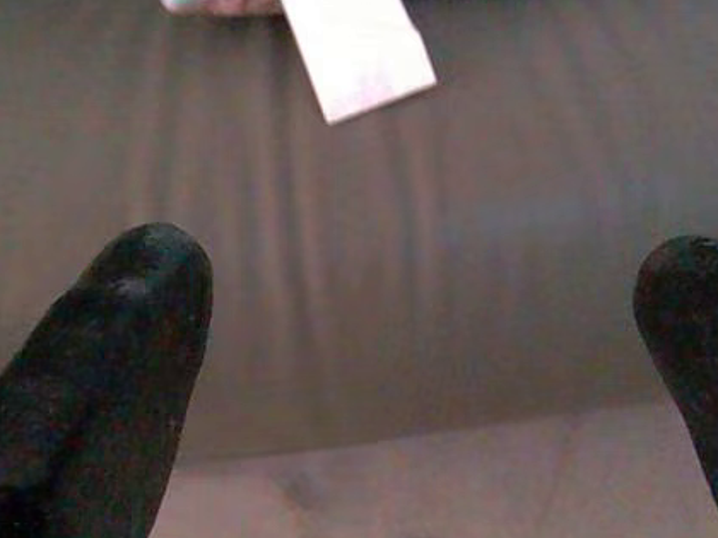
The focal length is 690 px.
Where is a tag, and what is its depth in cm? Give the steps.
Location: (356, 57)
Edges: (301, 54), (407, 14)
Size in pixels = sqrt((407 - 301)**2 + (54 - 14)**2) = 113 px
Actual size ~ 4.6 cm
Distance from the camera = focal length * actual size / size in pixels = 690 * 4.6 / 113 = 28.1 cm
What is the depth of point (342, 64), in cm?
28.0
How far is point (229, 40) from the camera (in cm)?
30.0
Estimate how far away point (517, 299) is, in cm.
27.8
